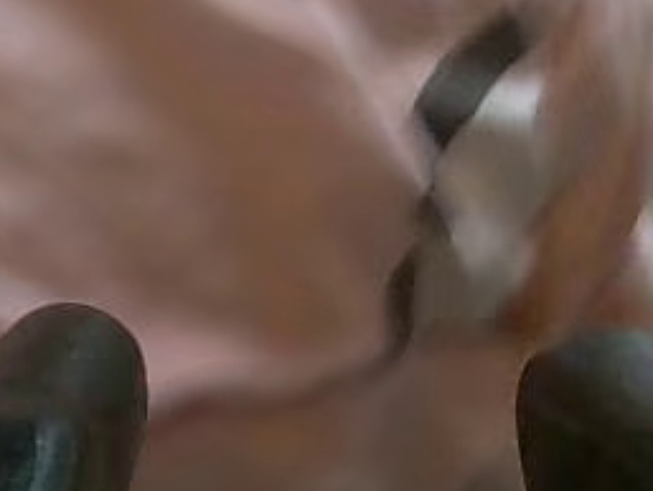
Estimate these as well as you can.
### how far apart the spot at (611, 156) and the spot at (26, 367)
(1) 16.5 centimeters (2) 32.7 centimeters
1

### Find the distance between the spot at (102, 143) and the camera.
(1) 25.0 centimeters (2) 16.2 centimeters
2

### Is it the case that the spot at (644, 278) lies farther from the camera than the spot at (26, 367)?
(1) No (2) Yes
2

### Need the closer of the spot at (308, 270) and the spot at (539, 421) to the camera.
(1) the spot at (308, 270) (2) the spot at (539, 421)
2

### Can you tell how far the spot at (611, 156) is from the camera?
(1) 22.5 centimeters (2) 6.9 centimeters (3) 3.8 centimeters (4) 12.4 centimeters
1

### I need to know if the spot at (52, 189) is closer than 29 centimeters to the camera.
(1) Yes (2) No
1

